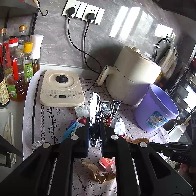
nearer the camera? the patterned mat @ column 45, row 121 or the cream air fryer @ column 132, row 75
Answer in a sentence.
In this photo, of the patterned mat @ column 45, row 121 and the cream air fryer @ column 132, row 75, the one closer to the camera is the patterned mat.

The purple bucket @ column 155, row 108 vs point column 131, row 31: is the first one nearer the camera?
yes

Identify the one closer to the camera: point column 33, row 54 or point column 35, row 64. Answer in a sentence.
Of point column 33, row 54 and point column 35, row 64, the one in front from the camera's view is point column 33, row 54.

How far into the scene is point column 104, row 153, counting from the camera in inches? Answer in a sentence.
The distance from the camera to point column 104, row 153 comes out to 2.7 inches.

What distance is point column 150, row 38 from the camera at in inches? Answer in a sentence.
Point column 150, row 38 lies at roughly 17.9 inches from the camera.

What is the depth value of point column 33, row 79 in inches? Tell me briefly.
The depth at point column 33, row 79 is 12.1 inches.

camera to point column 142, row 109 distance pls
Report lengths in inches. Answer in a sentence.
Point column 142, row 109 appears at a camera distance of 14.6 inches.

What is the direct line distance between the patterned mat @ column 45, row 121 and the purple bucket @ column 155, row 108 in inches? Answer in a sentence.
Measured point to point, the patterned mat @ column 45, row 121 and the purple bucket @ column 155, row 108 are 15.3 inches apart.

